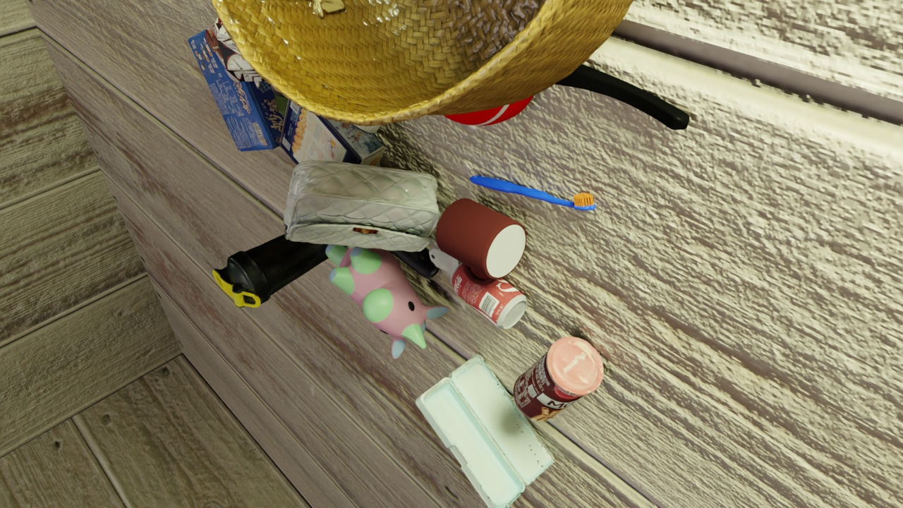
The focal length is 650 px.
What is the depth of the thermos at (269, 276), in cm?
111.3
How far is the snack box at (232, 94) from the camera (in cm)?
107.7
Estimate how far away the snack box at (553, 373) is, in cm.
80.1
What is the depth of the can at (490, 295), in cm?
83.8
